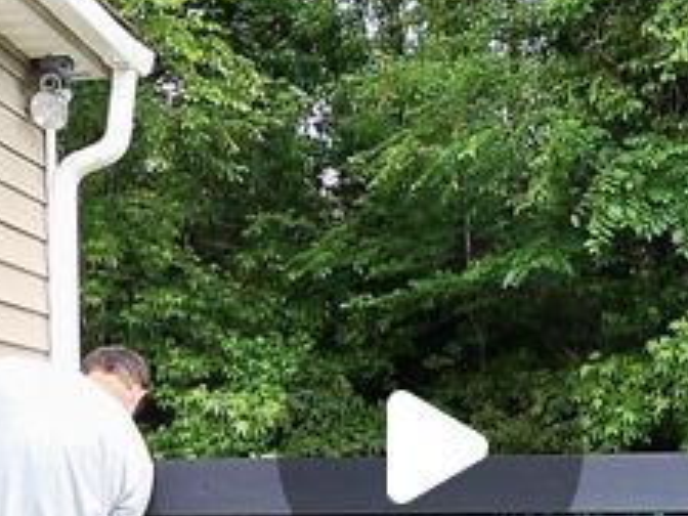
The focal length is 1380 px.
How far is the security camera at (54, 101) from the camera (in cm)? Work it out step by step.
Edges: (58, 56), (47, 136)
Actual size ≈ 25.5 cm
Apparent size = sqrt((58 - 47)^2 + (136 - 56)^2) = 81 px
Distance from the camera = focal length * actual size / apparent size = 1380 * 25.5 / 81 = 434.4 cm
